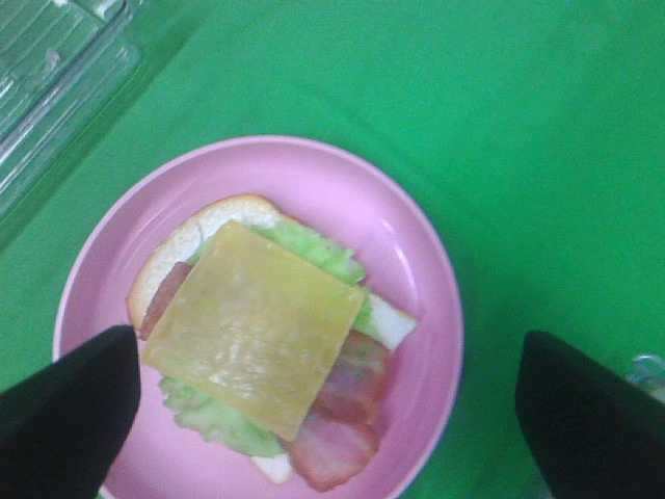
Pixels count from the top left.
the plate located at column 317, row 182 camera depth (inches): 12
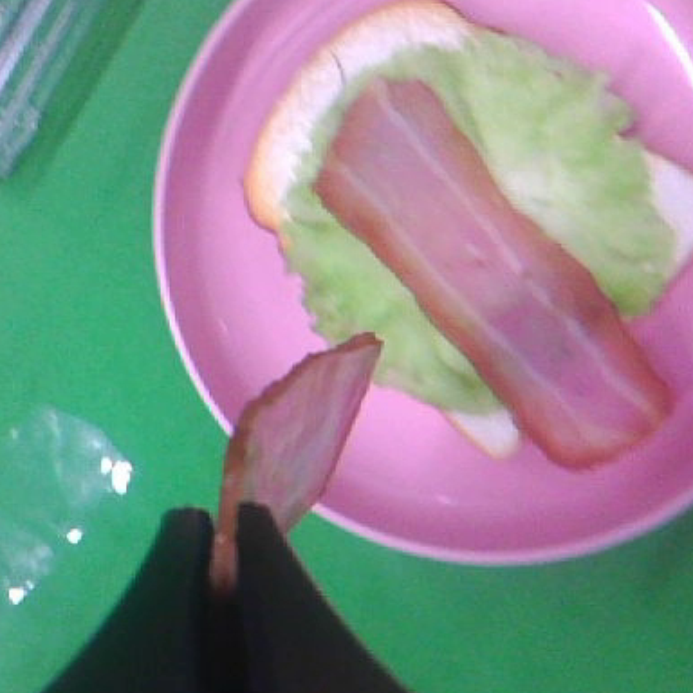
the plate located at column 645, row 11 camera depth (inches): 12
